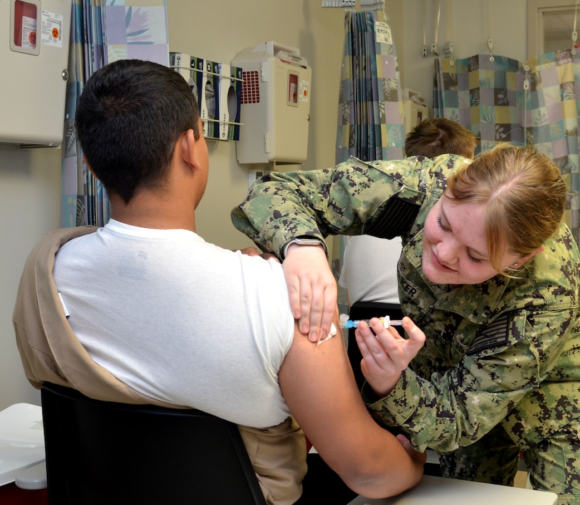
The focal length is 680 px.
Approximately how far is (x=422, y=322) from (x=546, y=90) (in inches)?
121

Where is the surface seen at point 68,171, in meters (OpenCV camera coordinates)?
(-0.59, -0.22, 1.82)

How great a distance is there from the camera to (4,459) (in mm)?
1358

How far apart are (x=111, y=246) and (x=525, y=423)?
85 centimetres

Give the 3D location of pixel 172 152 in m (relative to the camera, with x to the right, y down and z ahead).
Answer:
(-0.19, -0.16, 1.12)

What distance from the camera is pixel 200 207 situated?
105 inches

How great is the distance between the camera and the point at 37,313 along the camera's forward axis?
3.62 feet

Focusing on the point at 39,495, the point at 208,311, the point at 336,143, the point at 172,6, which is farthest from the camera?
the point at 336,143

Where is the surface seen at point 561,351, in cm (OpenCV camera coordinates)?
(52, 19, 126)

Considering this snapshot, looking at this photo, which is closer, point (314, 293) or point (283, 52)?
point (314, 293)

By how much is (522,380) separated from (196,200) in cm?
64

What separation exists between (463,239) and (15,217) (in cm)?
129

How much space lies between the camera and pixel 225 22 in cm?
280

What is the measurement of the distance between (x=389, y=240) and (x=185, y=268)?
1.37 m

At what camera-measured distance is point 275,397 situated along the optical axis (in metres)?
1.05

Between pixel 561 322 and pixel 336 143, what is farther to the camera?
pixel 336 143

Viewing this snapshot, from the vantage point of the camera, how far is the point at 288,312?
3.33 feet

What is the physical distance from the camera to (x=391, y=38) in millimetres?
3152

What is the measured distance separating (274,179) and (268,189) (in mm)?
72

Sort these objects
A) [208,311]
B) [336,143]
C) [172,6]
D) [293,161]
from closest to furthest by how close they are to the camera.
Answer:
[208,311] → [172,6] → [293,161] → [336,143]

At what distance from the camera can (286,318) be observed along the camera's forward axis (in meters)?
1.01

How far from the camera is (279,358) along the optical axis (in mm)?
1020

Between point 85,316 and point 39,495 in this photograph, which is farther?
point 39,495
